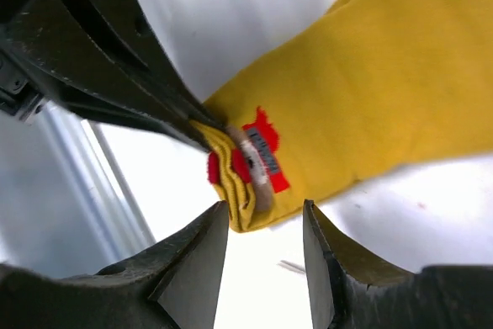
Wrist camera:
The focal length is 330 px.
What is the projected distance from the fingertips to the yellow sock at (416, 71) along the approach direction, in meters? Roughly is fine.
0.03

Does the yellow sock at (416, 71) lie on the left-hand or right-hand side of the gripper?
right

